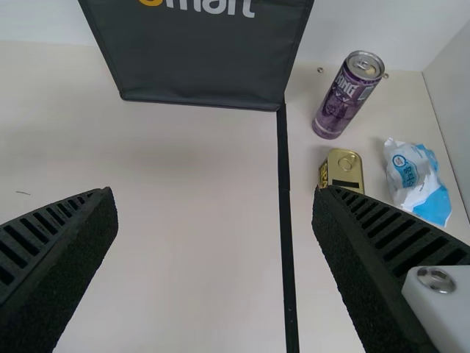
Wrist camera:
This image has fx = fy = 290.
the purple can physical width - 0.05 metres
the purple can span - 0.16 metres
